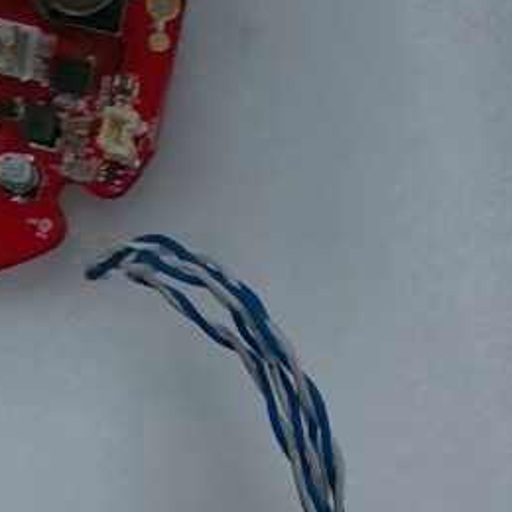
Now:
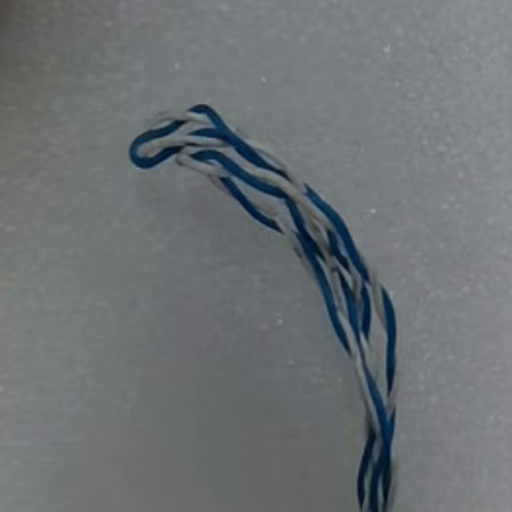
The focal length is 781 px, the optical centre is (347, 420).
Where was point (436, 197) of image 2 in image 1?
[427, 284]
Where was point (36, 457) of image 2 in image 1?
[150, 452]
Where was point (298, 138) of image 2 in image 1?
[338, 245]
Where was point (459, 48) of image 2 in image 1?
[444, 191]
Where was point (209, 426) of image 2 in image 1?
[271, 432]
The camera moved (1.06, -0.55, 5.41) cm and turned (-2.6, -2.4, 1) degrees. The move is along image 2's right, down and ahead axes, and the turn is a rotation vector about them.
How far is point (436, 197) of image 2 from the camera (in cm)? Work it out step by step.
Match in image 1: (427, 284)
Lens distortion: small
With the camera's turn undone = (427, 284) rotated by (2.6, 2.4, -1) degrees = (458, 245)
Shift in y = 245 − 197 = 48 px
Pixels from centre = 245 − 420 = -175 px
Depth = (focal length × move down − pixels from centre × move ahead) / shift = (781 × (-0.55) − (-175) × 5.41) / 48 = (-429.55 − (-946.75)) / 48 = 517.2 / 48 = 10.8 cm
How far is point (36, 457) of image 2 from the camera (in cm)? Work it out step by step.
Match in image 1: (150, 452)
Lens distortion: small
With the camera's turn undone = (150, 452) rotated by (2.6, 2.4, -1) degrees = (185, 420)
Shift in x = 185 − 36 = 149 px
Pixels from centre = 185 − 347 = -162 px
Depth = (focal length × move right − pixels from centre × move ahead) / shift = (781 × 1.06 − (-162) × 5.41) / 149 = (827.86 − (-876.42)) / 149 = 1704.28 / 149 = 11.4 cm
